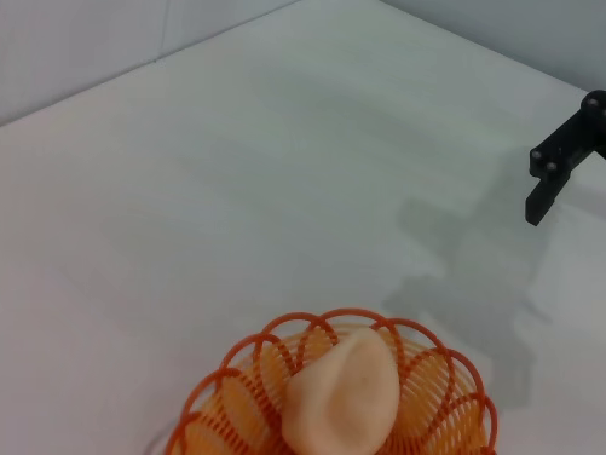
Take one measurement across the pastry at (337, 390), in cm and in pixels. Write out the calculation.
True size: about 5.3 cm
Edge pixels: (286, 390), (399, 390)
Apparent size = 399 - 286 = 113 px
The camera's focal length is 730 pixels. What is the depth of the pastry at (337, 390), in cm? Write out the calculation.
Distance = focal length * true size / apparent size = 730 * 5.3 / 113 = 34.2 cm
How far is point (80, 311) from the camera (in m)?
0.398
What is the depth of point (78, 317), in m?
0.395
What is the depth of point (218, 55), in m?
0.682
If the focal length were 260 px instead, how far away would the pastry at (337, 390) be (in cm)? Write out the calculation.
Distance = focal length * true size / apparent size = 260 * 5.3 / 113 = 12.2 cm
